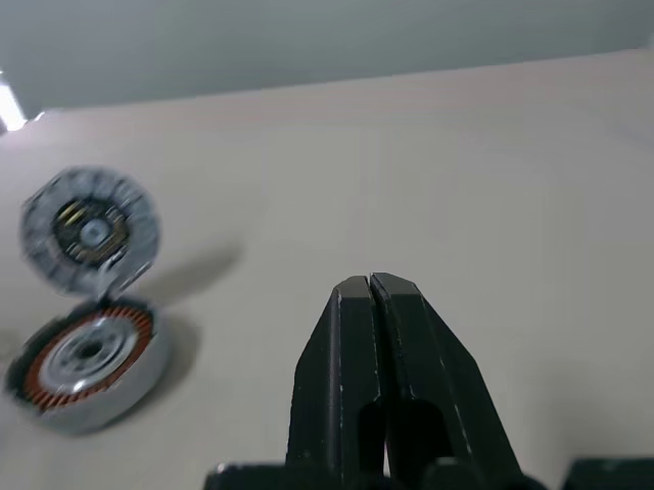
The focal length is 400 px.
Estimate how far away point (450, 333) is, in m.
0.073
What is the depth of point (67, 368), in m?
0.243
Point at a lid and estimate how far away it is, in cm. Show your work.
Position in the image: (89, 229)
Endpoints: (45, 277), (137, 185)
Size in pixels = √((137 - 45)² + (277 - 185)²) = 130 px
True size ≈ 9.0 cm
Distance = focal length · true size / size in pixels = 400 · 9.0 / 130 = 27.7 cm
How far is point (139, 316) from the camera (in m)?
0.270
